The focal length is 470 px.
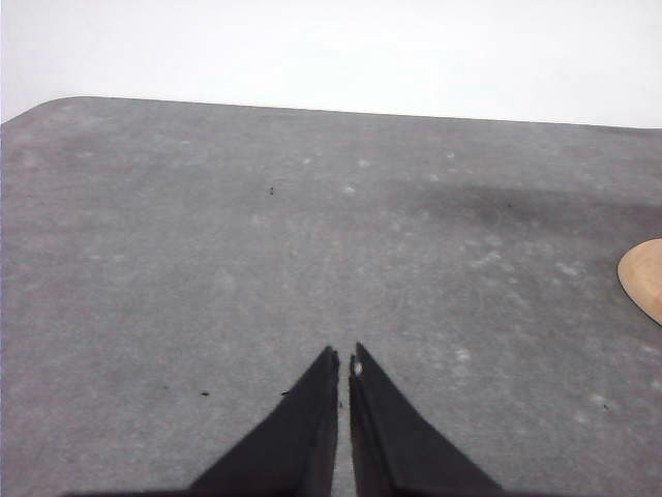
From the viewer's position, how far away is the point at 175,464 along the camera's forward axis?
21.8 cm

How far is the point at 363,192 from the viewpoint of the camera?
47.6 cm

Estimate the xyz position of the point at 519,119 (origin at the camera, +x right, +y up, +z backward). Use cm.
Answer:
(26.5, 19.3, -71.2)

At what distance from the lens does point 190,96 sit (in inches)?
27.02

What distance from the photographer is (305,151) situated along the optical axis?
558 millimetres

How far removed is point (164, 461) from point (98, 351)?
8.9cm

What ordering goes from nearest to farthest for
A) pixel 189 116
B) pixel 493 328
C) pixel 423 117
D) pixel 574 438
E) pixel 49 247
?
pixel 574 438 < pixel 493 328 < pixel 49 247 < pixel 189 116 < pixel 423 117

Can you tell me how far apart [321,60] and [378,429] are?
0.649 metres

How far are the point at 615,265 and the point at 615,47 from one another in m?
0.428

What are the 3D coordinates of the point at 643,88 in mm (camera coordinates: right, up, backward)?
(438, 233, -690)

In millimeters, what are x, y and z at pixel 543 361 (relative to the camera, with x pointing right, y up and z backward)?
(122, -70, -290)

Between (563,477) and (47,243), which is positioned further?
(47,243)

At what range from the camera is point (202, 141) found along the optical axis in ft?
1.849

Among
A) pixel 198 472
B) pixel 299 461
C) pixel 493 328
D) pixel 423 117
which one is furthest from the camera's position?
pixel 423 117

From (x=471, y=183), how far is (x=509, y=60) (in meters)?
0.267

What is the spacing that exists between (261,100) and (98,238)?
15.23 inches

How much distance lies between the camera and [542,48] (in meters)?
0.657

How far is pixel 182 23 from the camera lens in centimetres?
63.3

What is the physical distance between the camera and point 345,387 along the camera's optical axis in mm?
262

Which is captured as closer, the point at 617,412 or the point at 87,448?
the point at 87,448

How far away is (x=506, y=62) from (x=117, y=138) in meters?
0.524

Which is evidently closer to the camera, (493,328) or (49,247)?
(493,328)

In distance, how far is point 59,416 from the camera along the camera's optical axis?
235 mm
